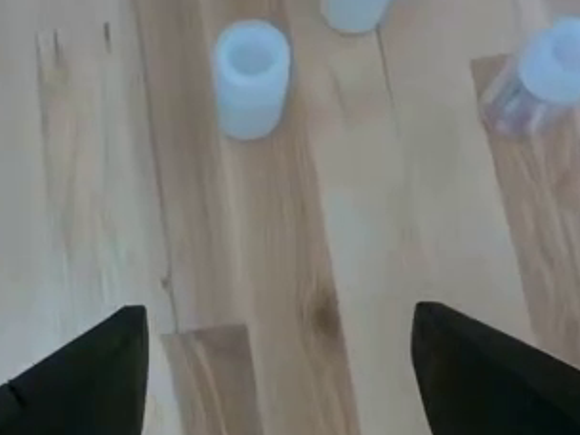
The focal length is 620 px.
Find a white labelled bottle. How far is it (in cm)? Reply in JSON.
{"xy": [558, 67], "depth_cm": 24.8}
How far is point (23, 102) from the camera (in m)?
0.31
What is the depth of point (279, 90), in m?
0.26
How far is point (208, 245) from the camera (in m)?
0.29
